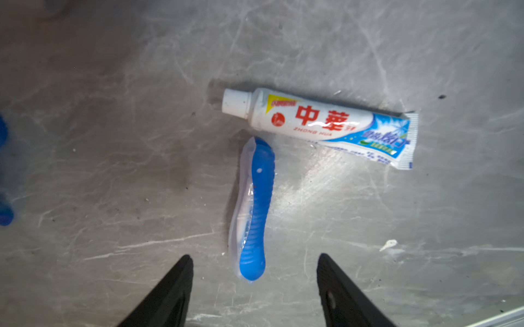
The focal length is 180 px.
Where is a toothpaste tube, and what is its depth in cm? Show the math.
Location: (377, 136)
Edge pixels: (222, 111), (416, 142)
Span in the image = √((416 - 222)² + (142 - 111)²) = 196 px
Actual span ≈ 10.3 cm
Distance from the camera = focal length · actual span / span in the image = 180 · 10.3 / 196 = 9.5 cm
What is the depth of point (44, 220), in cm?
14.2
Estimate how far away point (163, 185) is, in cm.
12.4
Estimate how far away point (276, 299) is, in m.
0.17
